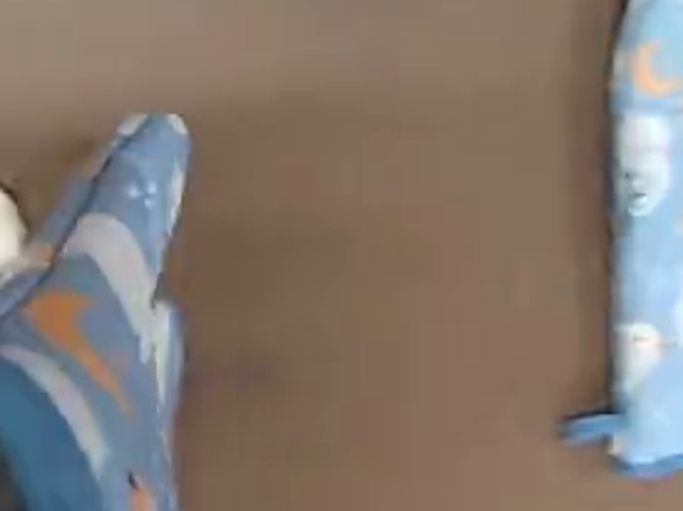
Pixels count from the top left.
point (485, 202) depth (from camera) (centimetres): 45.5
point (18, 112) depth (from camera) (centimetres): 38.2
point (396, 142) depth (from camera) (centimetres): 43.4
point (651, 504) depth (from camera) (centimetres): 53.1
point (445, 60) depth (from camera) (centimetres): 43.3
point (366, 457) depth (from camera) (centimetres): 47.0
